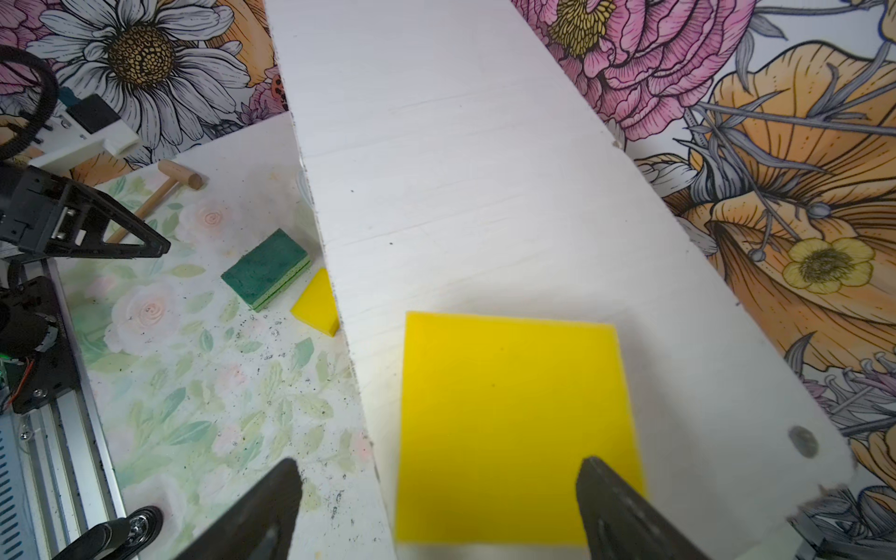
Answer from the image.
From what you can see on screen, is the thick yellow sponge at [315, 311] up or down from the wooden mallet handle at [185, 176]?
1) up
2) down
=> 2
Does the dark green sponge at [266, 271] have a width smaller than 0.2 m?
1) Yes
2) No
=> 1
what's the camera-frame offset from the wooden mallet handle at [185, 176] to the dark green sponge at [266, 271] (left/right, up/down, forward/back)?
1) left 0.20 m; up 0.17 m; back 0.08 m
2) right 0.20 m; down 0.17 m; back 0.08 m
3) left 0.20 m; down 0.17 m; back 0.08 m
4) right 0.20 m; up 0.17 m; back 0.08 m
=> 2
